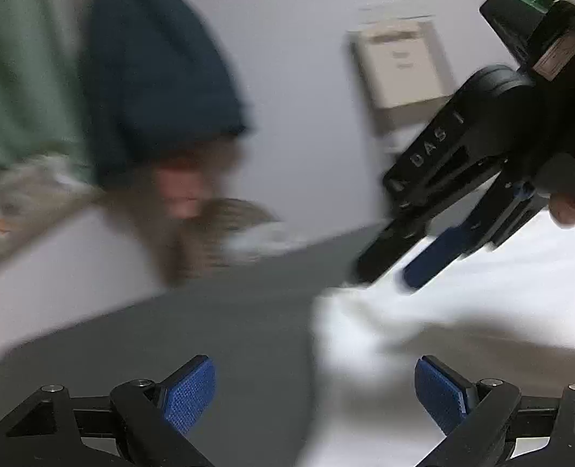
I want to know how far the surface at (287, 14) is from the camera.
1457 mm

What is the depth value of the surface at (199, 367)?
128 mm

depth from camera for the surface at (88, 285)
1023 mm

